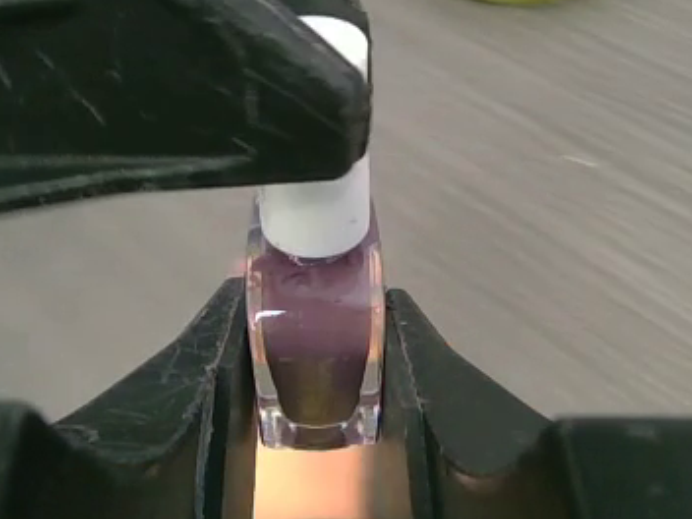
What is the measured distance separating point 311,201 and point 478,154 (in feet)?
1.308

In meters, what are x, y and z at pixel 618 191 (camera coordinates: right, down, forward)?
(0.160, -0.040, 0.453)

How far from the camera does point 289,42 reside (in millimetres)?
86

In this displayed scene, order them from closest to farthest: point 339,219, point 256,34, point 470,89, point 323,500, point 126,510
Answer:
1. point 126,510
2. point 256,34
3. point 339,219
4. point 323,500
5. point 470,89

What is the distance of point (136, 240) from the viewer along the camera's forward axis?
520 millimetres

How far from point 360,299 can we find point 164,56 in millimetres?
45

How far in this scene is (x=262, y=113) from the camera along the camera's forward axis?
8.8 centimetres

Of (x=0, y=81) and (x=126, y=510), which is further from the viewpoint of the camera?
(x=0, y=81)

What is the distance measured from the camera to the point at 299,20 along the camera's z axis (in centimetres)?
9.0

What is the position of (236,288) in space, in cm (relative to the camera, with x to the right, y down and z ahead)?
(-2.0, 0.5, 13.9)

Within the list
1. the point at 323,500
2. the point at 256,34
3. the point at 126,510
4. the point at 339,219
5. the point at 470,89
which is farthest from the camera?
the point at 470,89

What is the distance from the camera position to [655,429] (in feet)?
0.114

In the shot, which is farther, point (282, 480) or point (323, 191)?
point (282, 480)

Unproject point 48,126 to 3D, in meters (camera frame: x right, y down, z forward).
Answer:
(-0.035, -0.015, 0.088)

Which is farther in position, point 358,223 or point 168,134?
point 358,223

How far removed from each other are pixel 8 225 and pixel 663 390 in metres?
0.446

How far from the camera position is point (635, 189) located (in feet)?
1.480

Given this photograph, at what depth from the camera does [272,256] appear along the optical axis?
0.113 metres

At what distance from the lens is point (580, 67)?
501 millimetres

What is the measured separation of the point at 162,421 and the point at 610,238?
1.305ft

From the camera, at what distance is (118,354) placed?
1.577 ft

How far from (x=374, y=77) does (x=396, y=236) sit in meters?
0.133

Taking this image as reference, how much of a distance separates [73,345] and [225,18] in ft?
1.466
